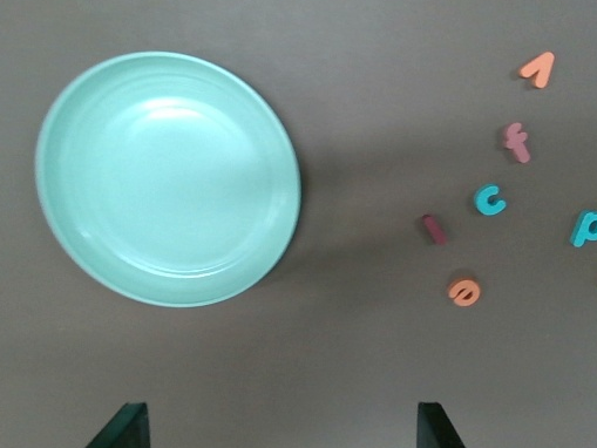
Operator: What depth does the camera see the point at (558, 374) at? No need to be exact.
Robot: 0.42 m.
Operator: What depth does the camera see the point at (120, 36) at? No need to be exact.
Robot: 0.34 m.
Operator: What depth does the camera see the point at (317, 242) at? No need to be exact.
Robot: 0.39 m.
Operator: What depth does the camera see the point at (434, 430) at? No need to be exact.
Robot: 0.12 m.
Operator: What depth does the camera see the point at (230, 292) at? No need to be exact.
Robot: 0.37 m.
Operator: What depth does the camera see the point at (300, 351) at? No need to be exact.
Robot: 0.42 m.
